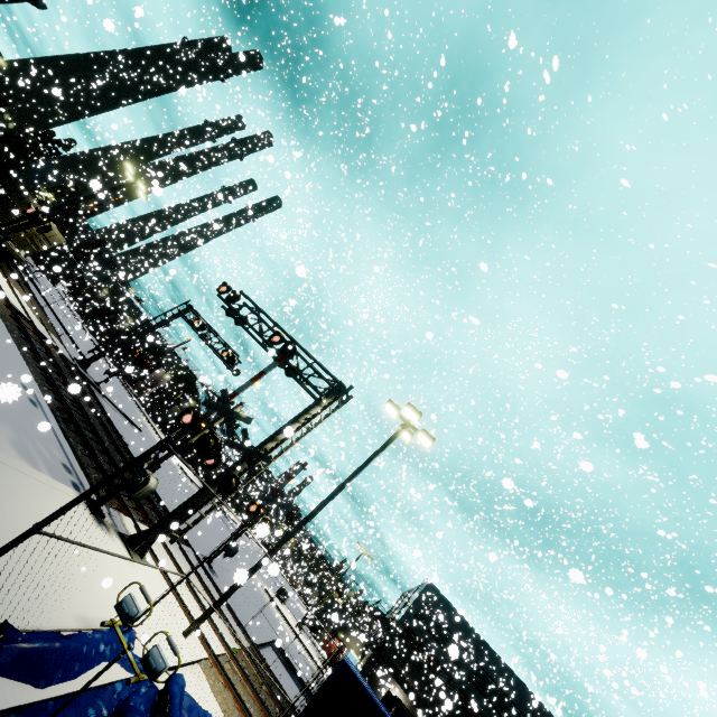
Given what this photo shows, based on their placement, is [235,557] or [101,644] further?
[235,557]

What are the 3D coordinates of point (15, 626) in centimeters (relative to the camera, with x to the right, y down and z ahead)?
(-492, 384, 514)

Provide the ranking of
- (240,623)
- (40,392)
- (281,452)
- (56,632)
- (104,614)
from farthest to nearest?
(240,623) > (40,392) > (281,452) > (104,614) > (56,632)

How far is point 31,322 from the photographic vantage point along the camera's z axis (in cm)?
2069

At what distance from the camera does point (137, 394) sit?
174 feet

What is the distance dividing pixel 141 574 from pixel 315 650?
131 feet

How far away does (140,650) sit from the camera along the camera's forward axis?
7.69 meters

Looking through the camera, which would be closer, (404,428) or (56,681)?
(56,681)

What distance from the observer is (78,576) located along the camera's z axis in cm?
746

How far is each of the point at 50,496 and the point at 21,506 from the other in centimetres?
154

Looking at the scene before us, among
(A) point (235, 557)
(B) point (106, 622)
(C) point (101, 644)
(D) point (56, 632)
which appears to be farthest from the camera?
(A) point (235, 557)

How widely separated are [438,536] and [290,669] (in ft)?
75.3

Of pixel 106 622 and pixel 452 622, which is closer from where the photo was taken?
pixel 106 622

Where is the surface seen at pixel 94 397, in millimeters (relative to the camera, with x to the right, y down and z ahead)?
(-16950, 2483, 23031)

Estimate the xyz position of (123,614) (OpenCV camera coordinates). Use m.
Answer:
(-2.95, 3.22, 4.51)

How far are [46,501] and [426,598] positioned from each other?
160 feet

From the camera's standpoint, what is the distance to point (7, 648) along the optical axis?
4.53 meters

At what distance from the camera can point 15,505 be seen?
7129 millimetres

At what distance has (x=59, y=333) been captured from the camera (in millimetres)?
29875

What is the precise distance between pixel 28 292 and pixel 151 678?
109 feet

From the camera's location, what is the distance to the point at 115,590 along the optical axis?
845 centimetres

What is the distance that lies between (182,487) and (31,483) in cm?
2788

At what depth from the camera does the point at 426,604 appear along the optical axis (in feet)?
149
